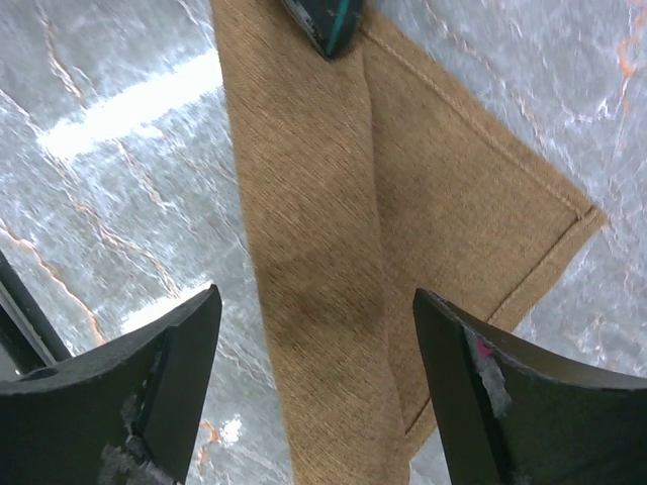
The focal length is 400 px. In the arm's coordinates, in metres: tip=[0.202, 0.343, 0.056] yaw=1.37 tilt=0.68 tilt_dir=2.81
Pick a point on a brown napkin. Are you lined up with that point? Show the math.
Brown napkin: pixel (385, 187)
Where the gripper would land, going straight down: (315, 295)
Error right in the picture ≈ 0.037 m
Error up in the picture ≈ 0.039 m
Picture right, in the arm's axes = (cos(yaw), sin(yaw)) = (cos(1.37), sin(1.37)) = (0.199, 0.980)
Picture up, in the arm's axes = (-sin(yaw), cos(yaw)) = (-0.980, 0.199)
Move = error right * picture right + error up * picture up = 0.037 * (0.199, 0.980) + 0.039 * (-0.980, 0.199) = (-0.031, 0.044) m
Goal = tip + move = (0.202, 0.343) + (-0.031, 0.044) = (0.171, 0.387) m
Distance to move = sqrt((-0.031)^2 + 0.044^2) = 0.054 m
Lined up (within 0.02 m)? 0.054 >= 0.02, so no
